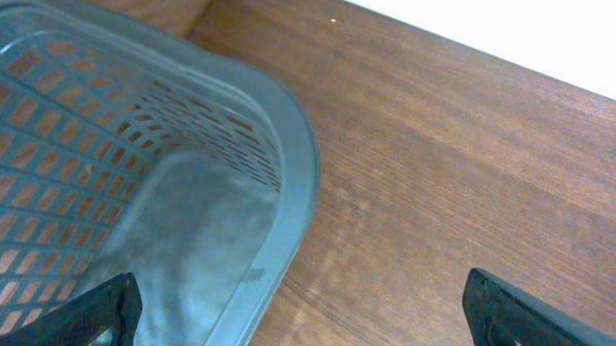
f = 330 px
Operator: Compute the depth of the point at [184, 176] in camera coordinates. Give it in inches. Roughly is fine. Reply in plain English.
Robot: The distance from the camera to the point at [184, 176] is 19 inches.
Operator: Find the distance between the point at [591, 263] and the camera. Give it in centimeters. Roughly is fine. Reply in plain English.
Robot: In camera coordinates, the point at [591, 263] has a depth of 38 centimeters.
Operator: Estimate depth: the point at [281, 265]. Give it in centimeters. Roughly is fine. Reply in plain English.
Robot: Measured from the camera, the point at [281, 265] is 15 centimeters away.
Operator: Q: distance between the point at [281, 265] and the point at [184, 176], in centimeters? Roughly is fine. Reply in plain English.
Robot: Taking depth into account, the point at [281, 265] and the point at [184, 176] are 36 centimeters apart.
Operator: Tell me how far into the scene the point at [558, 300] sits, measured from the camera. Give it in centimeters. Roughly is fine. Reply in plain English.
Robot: From where the picture was taken, the point at [558, 300] is about 37 centimeters away.
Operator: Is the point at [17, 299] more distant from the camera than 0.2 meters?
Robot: Yes.
